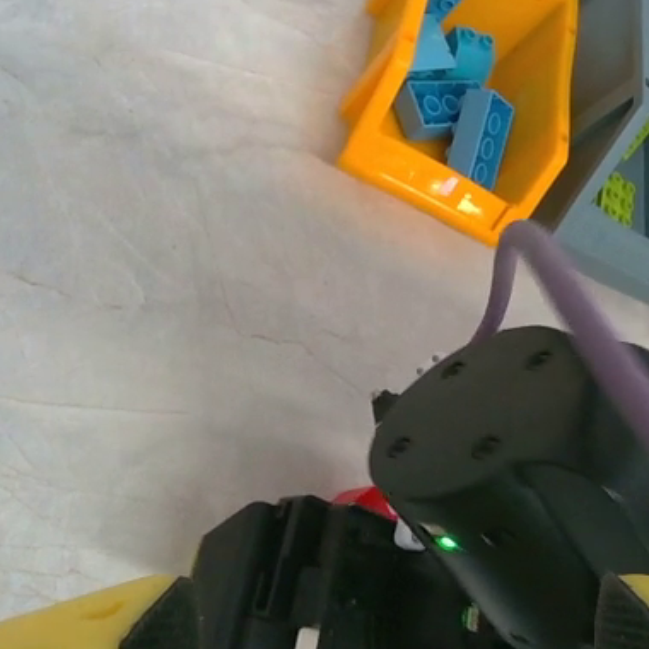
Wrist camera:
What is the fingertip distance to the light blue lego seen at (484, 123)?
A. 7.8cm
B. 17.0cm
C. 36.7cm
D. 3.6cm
C

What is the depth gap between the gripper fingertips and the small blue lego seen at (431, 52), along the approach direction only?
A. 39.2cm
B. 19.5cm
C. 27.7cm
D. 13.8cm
A

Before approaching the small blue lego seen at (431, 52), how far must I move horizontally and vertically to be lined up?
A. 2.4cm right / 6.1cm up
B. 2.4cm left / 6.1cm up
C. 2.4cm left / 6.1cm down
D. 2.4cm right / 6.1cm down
A

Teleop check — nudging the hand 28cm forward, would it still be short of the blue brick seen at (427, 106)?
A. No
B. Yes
B

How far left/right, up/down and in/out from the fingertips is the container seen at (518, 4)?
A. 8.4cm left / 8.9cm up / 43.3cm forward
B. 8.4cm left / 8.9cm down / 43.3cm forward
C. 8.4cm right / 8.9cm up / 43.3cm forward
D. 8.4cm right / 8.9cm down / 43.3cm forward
C

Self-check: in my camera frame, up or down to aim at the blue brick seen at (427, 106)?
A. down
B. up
B

